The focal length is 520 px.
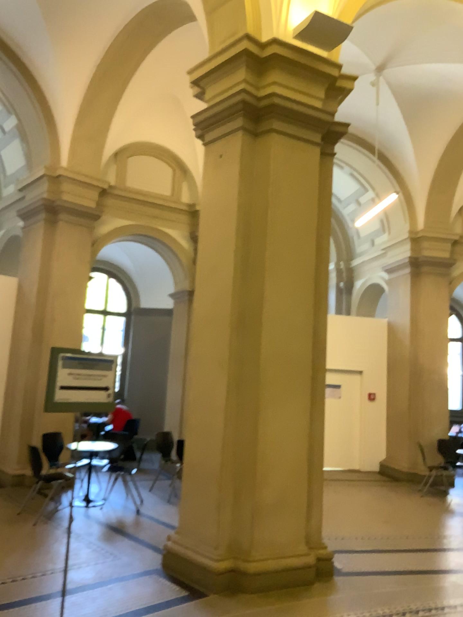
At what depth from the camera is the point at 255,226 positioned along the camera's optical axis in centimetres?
465

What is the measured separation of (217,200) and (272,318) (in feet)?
3.97

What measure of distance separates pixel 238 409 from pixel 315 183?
226cm

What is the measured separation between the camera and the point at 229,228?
4629mm

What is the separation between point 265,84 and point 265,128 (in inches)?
16.9

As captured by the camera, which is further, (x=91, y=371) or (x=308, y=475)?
(x=308, y=475)

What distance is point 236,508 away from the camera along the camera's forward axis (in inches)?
171

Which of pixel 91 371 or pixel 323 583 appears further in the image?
pixel 323 583

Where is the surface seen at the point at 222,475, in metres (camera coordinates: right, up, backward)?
(-0.07, -1.47, -4.41)

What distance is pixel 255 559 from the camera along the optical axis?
4.25 meters

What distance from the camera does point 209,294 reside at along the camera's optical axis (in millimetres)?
4684

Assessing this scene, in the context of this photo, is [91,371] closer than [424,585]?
Yes

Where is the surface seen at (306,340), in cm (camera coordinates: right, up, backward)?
(70, -35, -482)

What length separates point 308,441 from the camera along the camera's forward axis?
189 inches

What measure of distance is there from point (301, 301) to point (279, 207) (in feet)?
2.91

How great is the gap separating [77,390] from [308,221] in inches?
105

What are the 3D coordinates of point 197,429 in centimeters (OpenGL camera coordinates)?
(-29, -111, -454)

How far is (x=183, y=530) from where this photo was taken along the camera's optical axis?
4.43 m

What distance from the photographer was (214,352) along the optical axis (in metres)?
4.56

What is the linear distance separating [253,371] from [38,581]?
7.79 ft

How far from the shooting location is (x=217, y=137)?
15.8 feet
